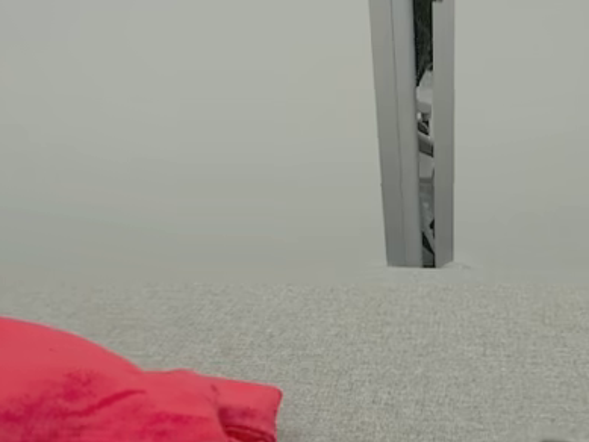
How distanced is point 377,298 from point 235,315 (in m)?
0.07

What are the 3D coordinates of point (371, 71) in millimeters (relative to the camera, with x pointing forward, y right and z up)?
(686, 68, 125)

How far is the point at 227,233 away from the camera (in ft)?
2.50

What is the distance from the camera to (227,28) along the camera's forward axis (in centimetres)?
69.8

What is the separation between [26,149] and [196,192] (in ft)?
0.55

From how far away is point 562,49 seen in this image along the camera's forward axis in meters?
0.65

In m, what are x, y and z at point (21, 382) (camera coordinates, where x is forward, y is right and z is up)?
(0.185, -0.067, -0.039)

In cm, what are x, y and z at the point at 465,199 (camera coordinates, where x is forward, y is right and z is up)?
(71.4, 16.1, 2.1)

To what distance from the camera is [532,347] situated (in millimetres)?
321

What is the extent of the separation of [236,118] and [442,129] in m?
0.19

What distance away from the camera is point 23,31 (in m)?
0.73

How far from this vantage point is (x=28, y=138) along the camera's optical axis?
2.525ft

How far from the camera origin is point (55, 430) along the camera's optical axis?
181 mm

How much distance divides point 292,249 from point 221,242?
72 millimetres

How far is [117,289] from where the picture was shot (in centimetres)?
43.0

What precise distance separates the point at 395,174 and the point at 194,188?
193 mm

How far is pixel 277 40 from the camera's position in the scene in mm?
693
